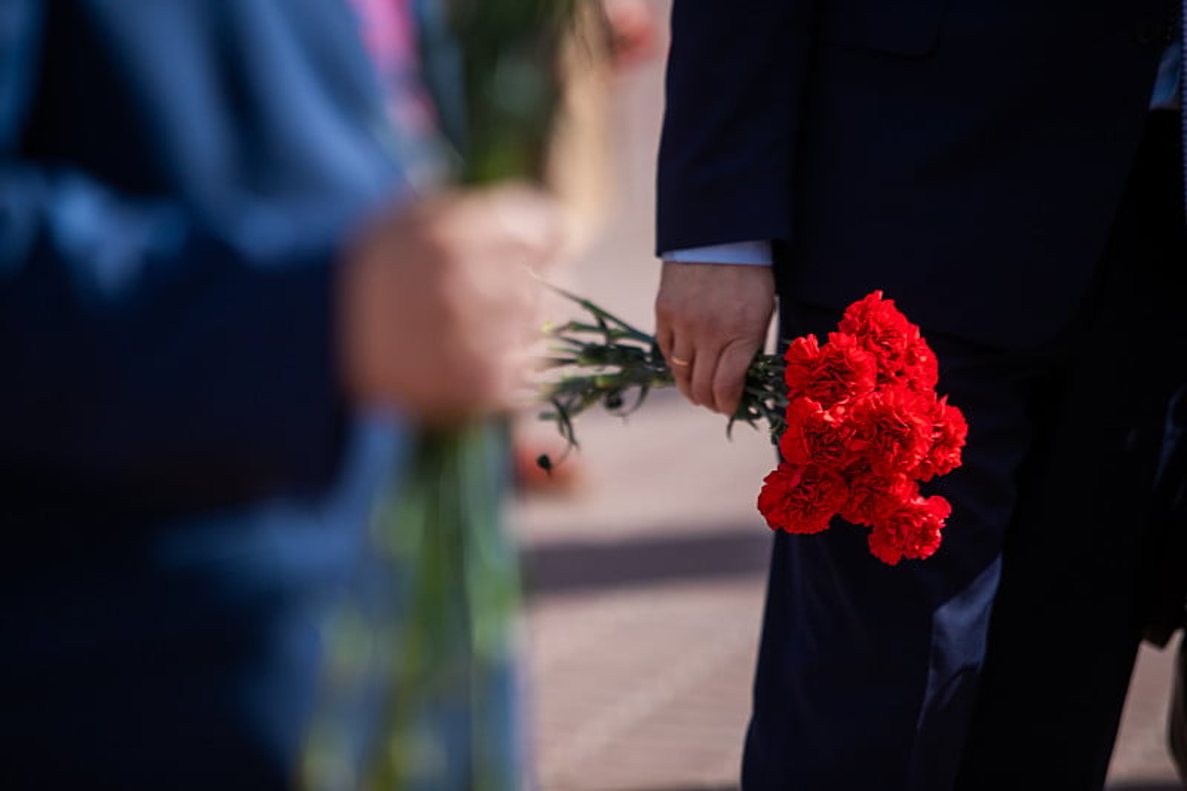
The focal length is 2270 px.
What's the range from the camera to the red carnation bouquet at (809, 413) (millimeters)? 1688 mm
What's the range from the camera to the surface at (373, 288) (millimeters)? 1574 mm
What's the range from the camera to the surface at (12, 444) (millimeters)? 1599 mm
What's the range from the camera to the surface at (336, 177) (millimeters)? 1734 mm
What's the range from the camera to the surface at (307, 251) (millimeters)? 1606 mm
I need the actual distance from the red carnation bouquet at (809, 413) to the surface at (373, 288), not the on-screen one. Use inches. 13.5 in
